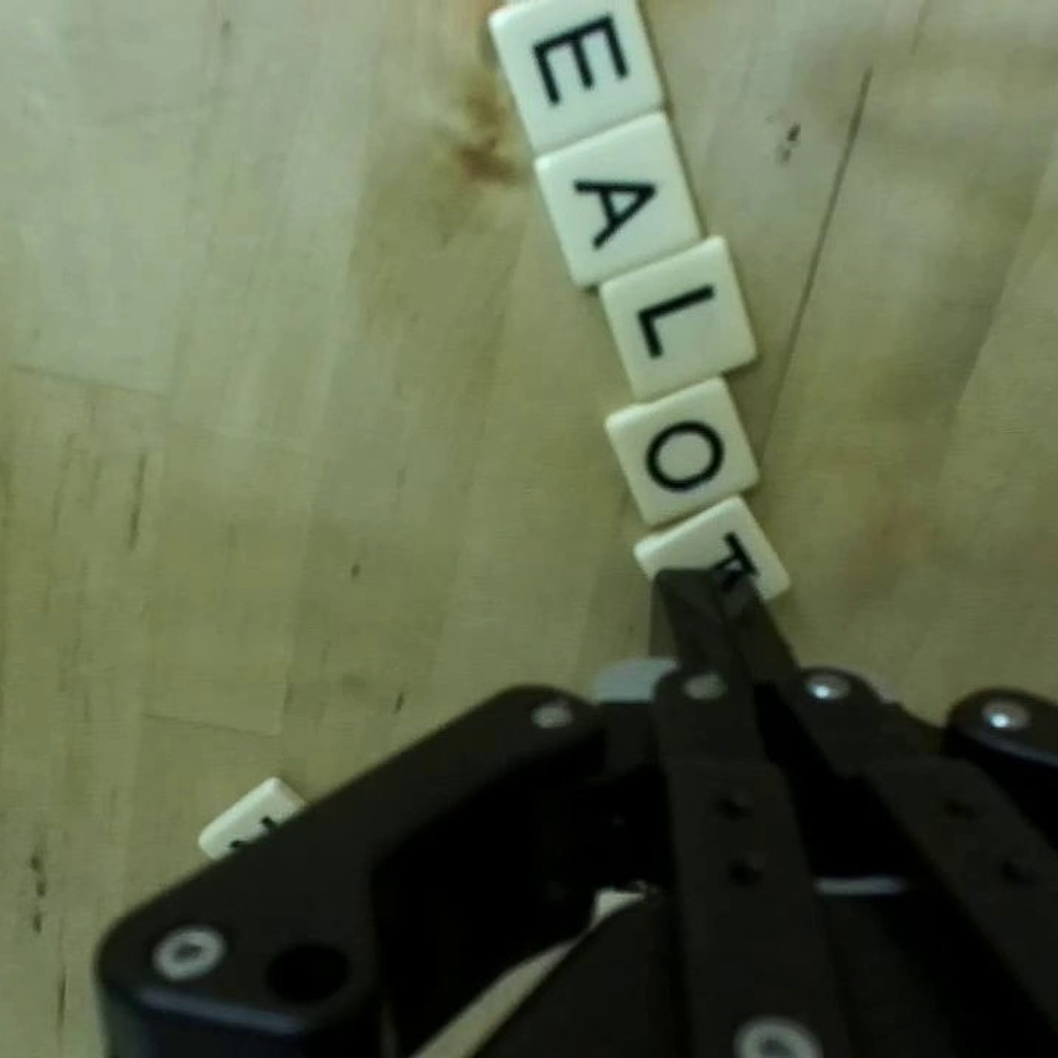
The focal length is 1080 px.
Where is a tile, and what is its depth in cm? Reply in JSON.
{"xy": [616, 193], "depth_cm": 14.9}
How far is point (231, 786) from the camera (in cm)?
18.8
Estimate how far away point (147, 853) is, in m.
0.193
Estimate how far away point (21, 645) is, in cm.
17.7
